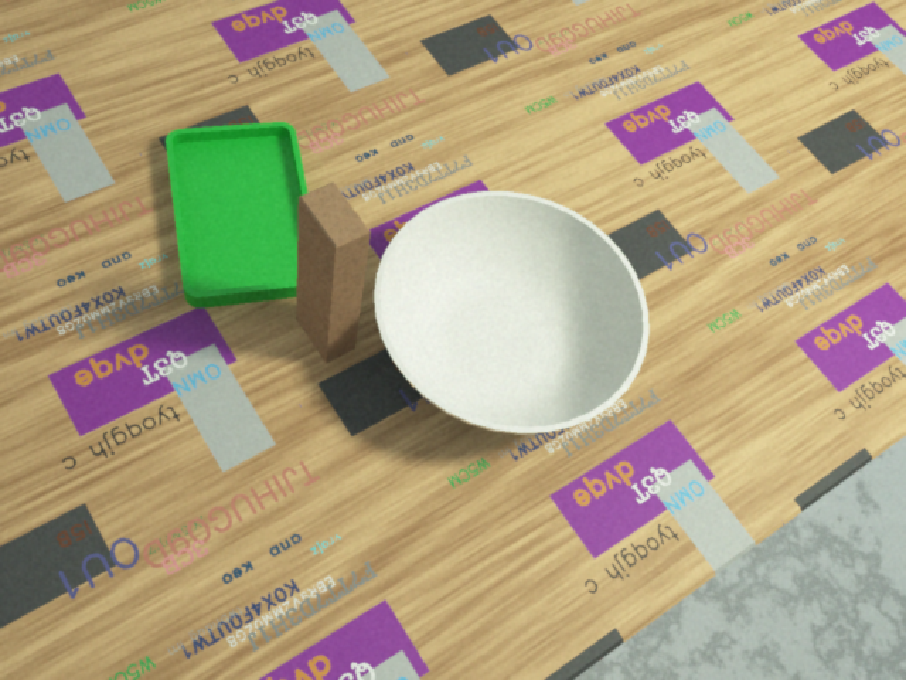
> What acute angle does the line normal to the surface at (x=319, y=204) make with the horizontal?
90 deg
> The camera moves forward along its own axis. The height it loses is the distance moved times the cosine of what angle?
30 deg
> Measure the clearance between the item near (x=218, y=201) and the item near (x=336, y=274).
1 centimetre
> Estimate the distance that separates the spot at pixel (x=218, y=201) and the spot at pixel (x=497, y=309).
17 centimetres
